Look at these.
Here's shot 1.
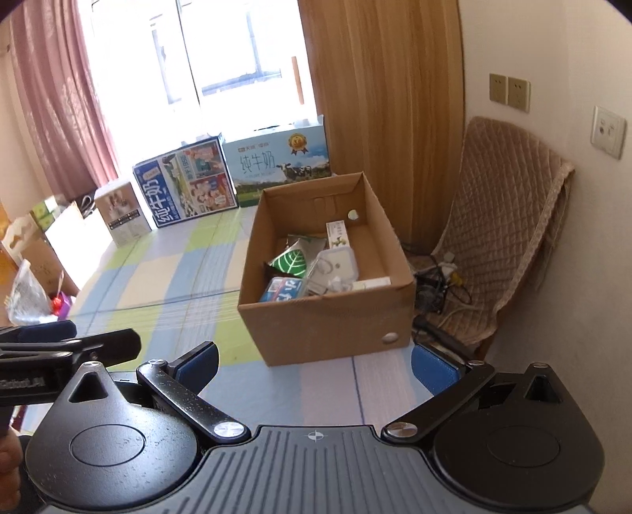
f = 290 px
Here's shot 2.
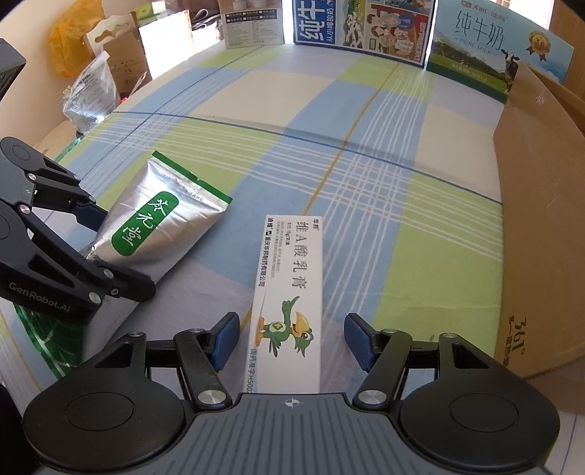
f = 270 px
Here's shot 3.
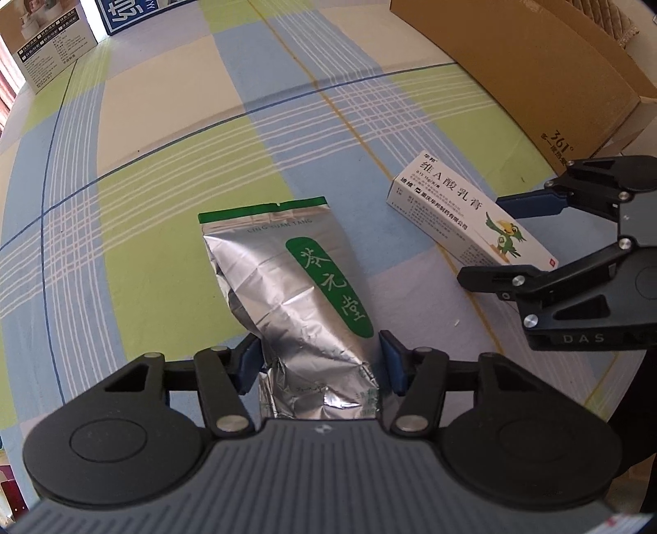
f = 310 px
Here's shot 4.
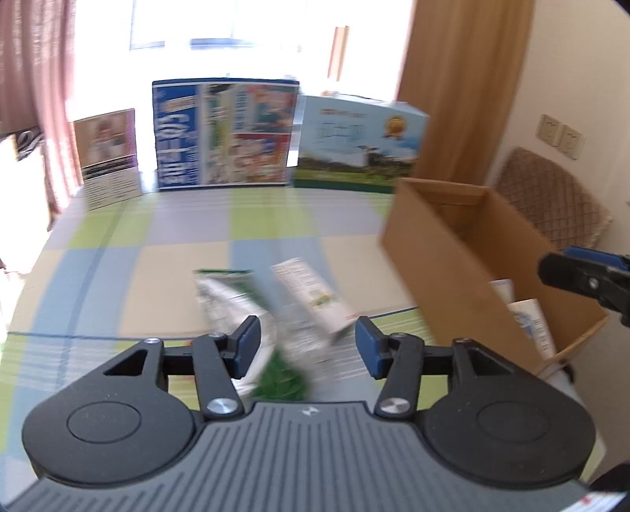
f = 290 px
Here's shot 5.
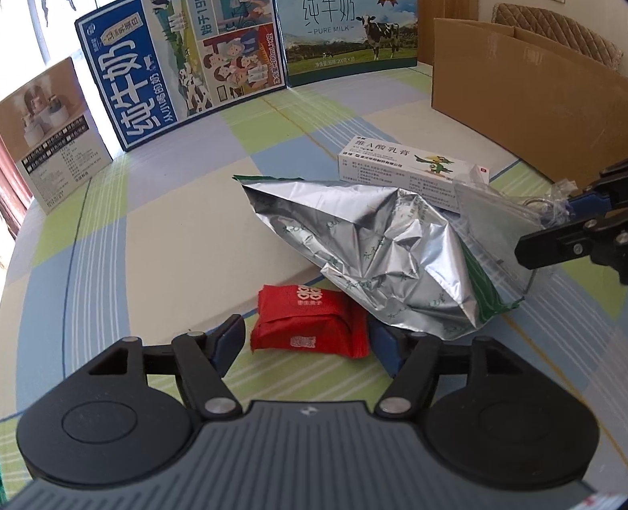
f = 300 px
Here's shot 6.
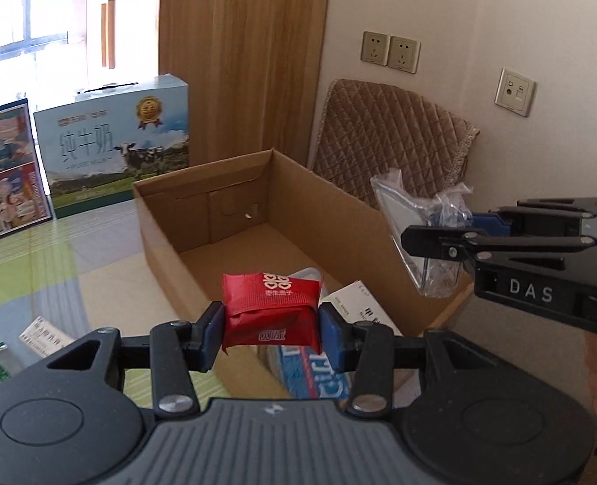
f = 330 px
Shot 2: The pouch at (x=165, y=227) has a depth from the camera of 17.4 centimetres.
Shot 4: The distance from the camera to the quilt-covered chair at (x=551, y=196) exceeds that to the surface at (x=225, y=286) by 31.0 centimetres.
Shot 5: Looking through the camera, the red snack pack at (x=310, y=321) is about 14.4 centimetres away.
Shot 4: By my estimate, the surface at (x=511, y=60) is 63.2 centimetres from the camera.
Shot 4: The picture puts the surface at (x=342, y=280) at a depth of 42.5 centimetres.
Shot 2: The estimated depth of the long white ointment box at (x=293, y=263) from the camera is 16.3 centimetres.
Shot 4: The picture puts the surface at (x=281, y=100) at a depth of 48.9 centimetres.
